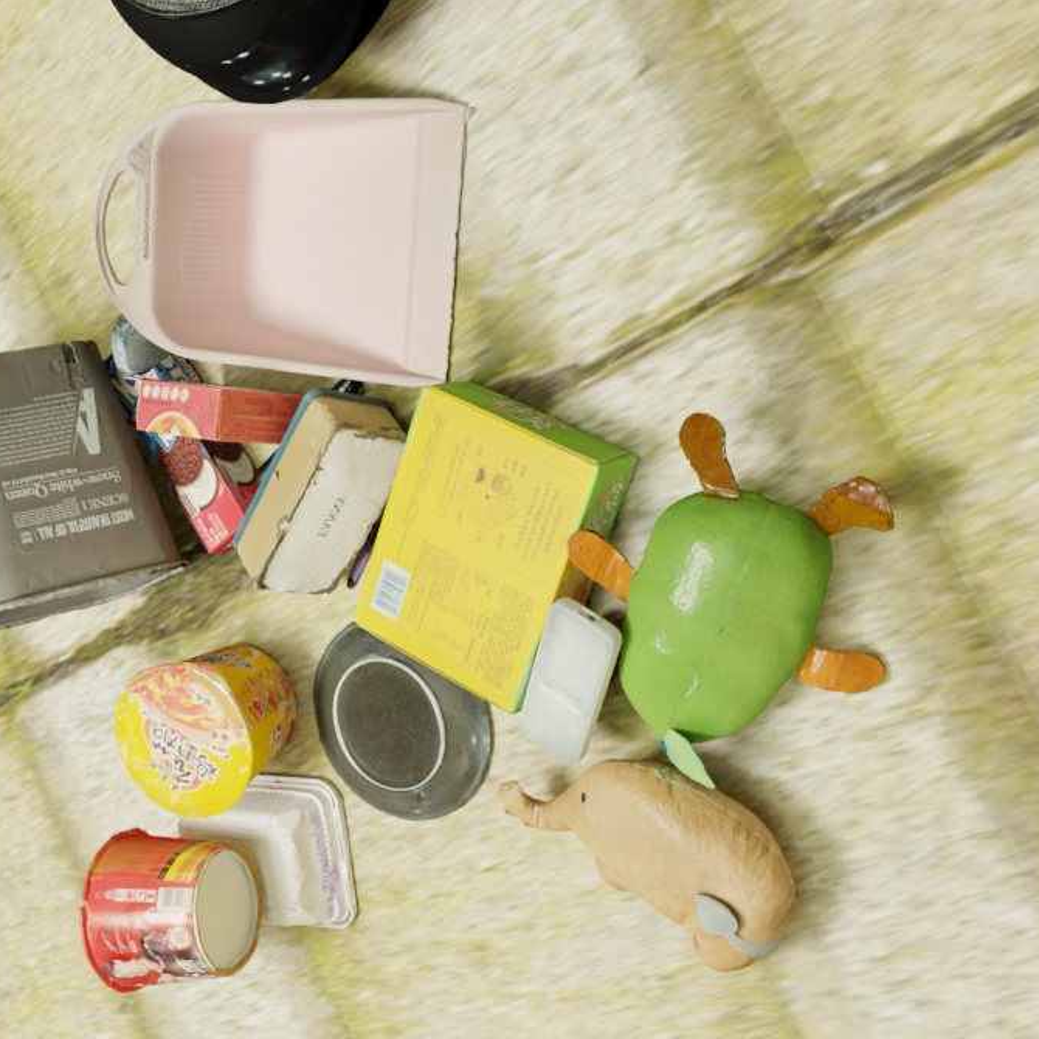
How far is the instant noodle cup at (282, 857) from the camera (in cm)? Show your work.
Edge pixels: (179, 834), (349, 834)
True size ~ 15.3 cm
Size in pixels = 349 - 179 = 170 px
Focal length ~ 1420 px
Depth = focal length * true size / size in pixels = 1420 * 15.3 / 170 = 127.8 cm
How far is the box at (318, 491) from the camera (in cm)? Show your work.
Edge pixels: (364, 397), (279, 592)
True size ~ 17.2 cm
Size in pixels = sqrt((364 - 279)**2 + (592 - 397)**2) = 213 px
Depth = focal length * true size / size in pixels = 1420 * 17.2 / 213 = 114.7 cm
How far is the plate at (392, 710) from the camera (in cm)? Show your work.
Edge pixels: (314, 680), (485, 780)
True size ~ 16.6 cm
Size in pixels = sqrt((485 - 314)**2 + (780 - 680)**2) = 198 px
Depth = focal length * true size / size in pixels = 1420 * 16.6 / 198 = 119.1 cm
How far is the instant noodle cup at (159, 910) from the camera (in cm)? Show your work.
Edge pixels: (80, 910), (261, 910)
True size ~ 15.5 cm
Size in pixels = 261 - 80 = 181 px
Depth = focal length * true size / size in pixels = 1420 * 15.5 / 181 = 121.6 cm
